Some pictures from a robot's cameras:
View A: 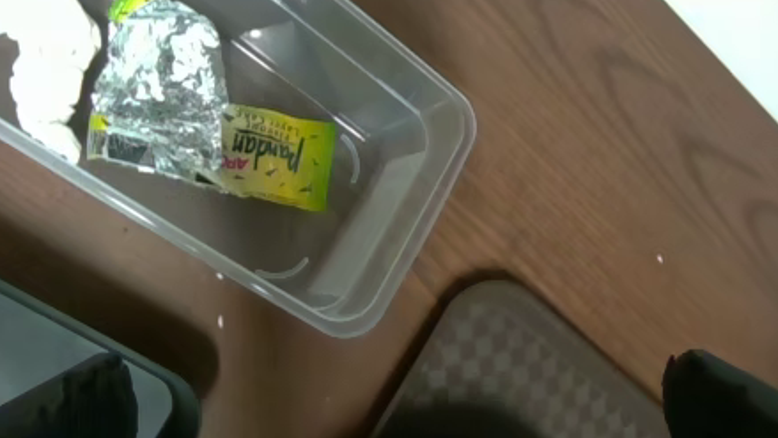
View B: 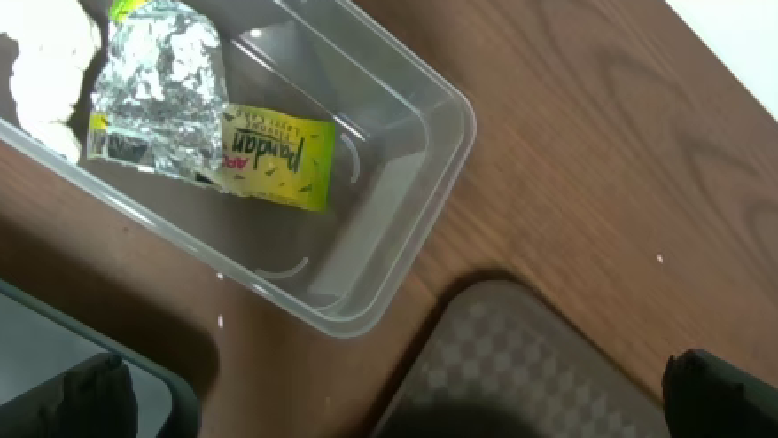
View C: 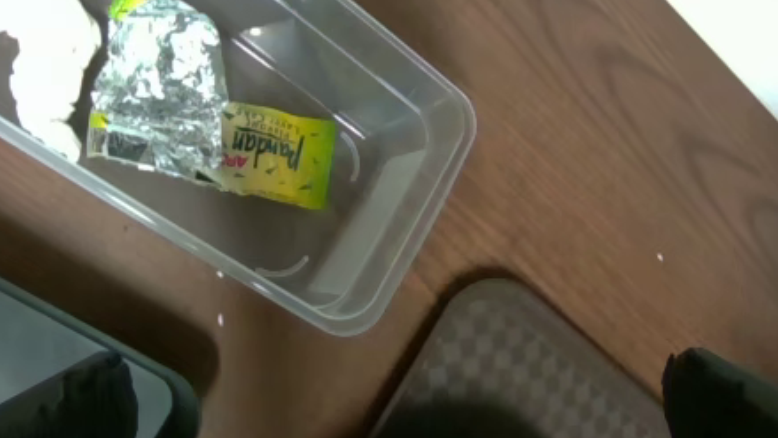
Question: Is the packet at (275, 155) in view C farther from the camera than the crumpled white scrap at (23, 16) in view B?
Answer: Yep

